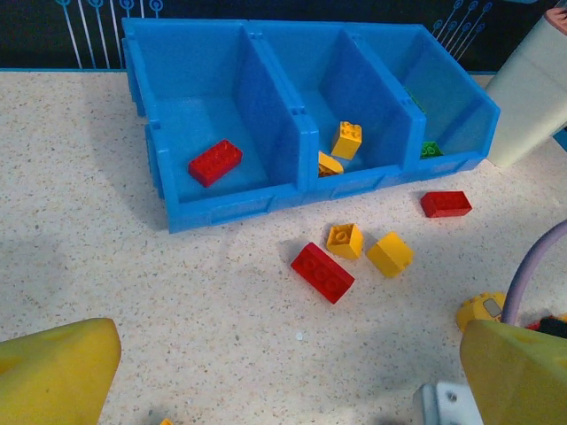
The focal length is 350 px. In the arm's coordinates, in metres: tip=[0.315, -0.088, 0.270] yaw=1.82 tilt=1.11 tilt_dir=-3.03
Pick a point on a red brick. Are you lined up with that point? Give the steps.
Red brick: at (322, 273)
Where the gripper would land if lowered vertically: (211, 416)
Offset right in the picture ≈ 0.097 m
Offset up in the picture ≈ 0.135 m
Picture right, in the arm's axes = (cos(yaw), sin(yaw)) = (cos(1.82), sin(1.82)) = (-0.247, 0.969)
Picture up, in the arm's axes = (-sin(yaw), cos(yaw)) = (-0.969, -0.247)
Move = offset right × picture right + offset up × picture up = 0.097 × (-0.247, 0.969) + 0.135 × (-0.969, -0.247) = (-0.155, 0.061) m
New position = tip + move = (0.315, -0.088) + (-0.155, 0.061) = (0.160, -0.027) m
Length of the move = √((-0.155)² + 0.061²) = 0.167 m
Lined up (within 0.02 m)? 0.167 ≥ 0.02, so no
